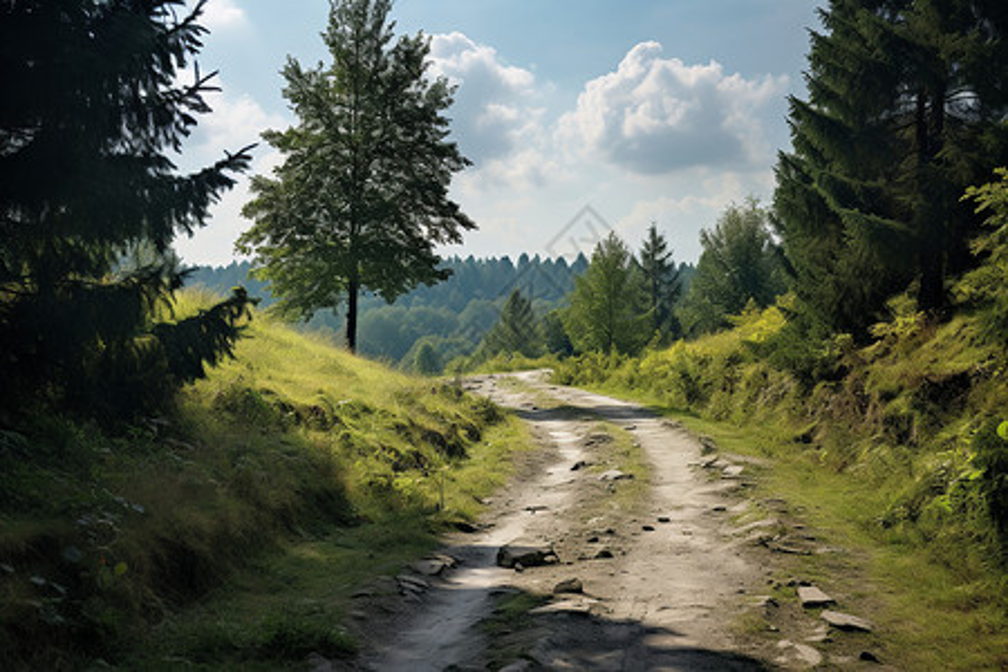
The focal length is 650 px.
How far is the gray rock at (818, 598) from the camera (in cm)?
677.7
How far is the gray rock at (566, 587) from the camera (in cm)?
755.9
